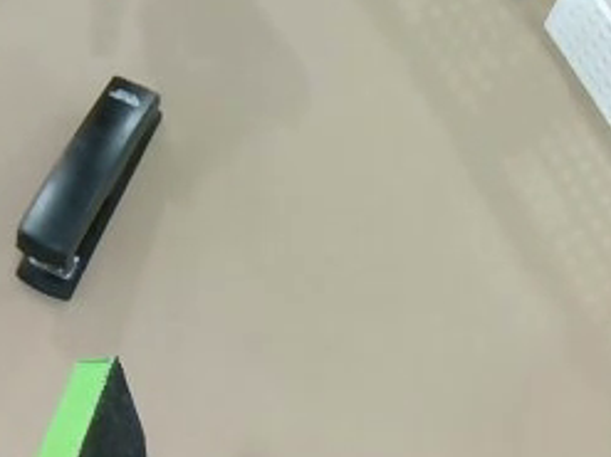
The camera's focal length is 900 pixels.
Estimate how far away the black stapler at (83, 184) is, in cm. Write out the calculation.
Physical size ≈ 11.9 cm
Endpoints: (33, 284), (135, 84)
Size in the image = √((135 - 33)² + (284 - 84)²) = 225 px
Distance = focal length × physical size / size in the image = 900 × 11.9 / 225 = 47.6 cm
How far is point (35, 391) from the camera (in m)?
0.44
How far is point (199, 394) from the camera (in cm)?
45.4
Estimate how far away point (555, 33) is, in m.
0.57
